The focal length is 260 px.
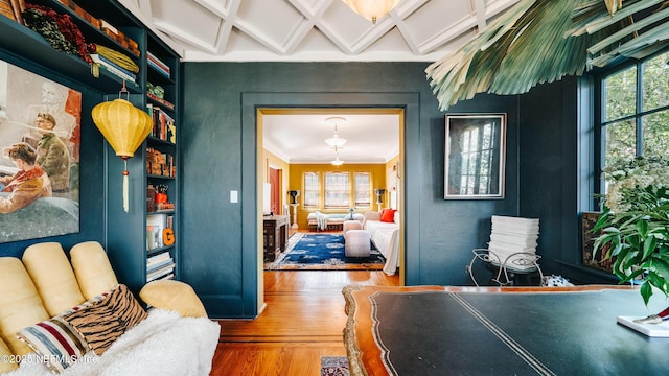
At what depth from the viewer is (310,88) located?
2568 millimetres

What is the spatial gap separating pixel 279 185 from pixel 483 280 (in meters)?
6.77

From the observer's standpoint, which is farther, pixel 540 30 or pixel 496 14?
pixel 496 14

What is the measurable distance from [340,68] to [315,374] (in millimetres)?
2604

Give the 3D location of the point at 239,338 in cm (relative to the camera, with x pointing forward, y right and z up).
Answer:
(221, -81, -130)

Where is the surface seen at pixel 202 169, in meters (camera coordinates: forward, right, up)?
(2.59, -1.33, 0.18)

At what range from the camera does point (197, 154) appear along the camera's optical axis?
2.59 meters

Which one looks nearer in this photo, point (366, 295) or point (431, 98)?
point (366, 295)

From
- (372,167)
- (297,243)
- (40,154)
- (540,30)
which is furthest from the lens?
(372,167)

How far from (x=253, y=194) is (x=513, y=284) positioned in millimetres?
2586

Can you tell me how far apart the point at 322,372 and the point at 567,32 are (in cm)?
220

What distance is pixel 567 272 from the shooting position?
2072 millimetres

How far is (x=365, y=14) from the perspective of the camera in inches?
47.6

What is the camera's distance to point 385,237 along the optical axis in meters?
4.70

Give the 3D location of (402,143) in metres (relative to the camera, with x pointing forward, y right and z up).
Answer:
(2.69, 0.71, 0.46)

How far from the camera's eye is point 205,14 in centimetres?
212

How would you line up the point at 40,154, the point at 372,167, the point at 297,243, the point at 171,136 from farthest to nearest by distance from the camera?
the point at 372,167 > the point at 297,243 > the point at 171,136 > the point at 40,154

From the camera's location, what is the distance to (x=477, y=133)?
99.4 inches

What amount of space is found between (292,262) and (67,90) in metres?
3.60

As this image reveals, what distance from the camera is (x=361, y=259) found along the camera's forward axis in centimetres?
475

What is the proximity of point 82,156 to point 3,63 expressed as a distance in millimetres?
614

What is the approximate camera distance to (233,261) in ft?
8.47
